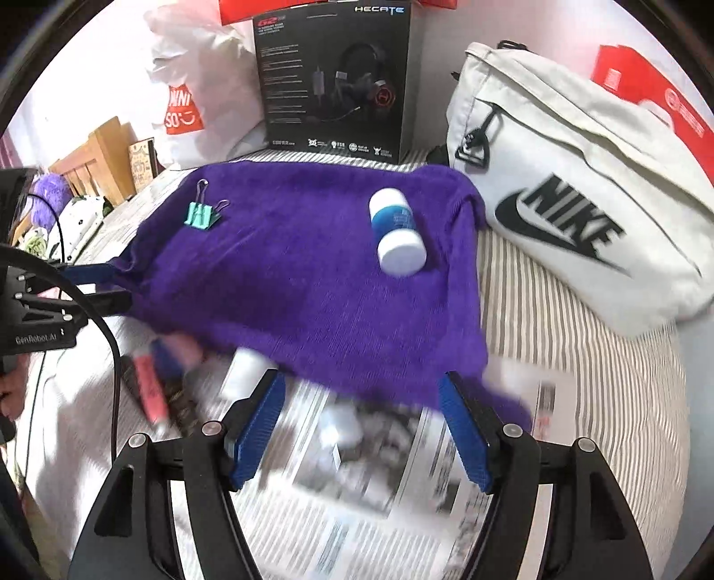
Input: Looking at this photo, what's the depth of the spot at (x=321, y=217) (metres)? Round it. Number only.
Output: 0.26
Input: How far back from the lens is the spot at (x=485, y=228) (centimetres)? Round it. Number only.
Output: 26
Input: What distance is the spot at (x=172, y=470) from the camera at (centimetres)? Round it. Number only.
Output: 6
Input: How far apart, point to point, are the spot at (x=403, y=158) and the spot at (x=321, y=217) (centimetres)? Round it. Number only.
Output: 18
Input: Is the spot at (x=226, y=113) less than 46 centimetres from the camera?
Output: yes
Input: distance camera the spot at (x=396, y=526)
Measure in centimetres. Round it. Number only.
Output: 12
